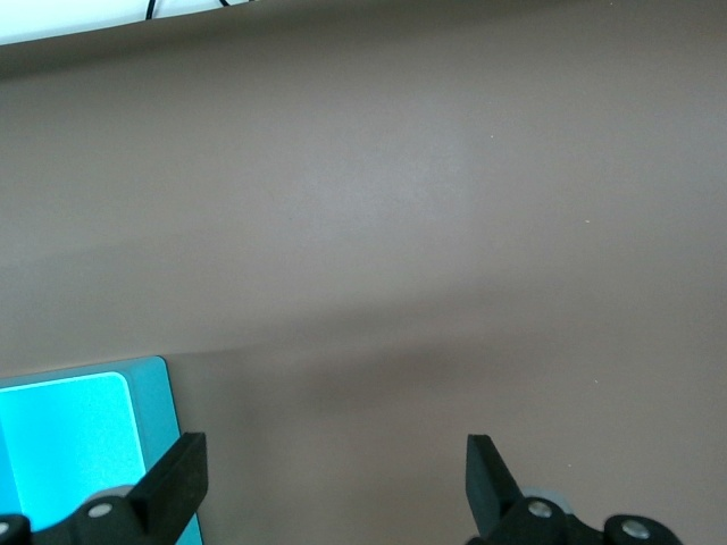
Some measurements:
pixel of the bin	(68,433)
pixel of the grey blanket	not visible
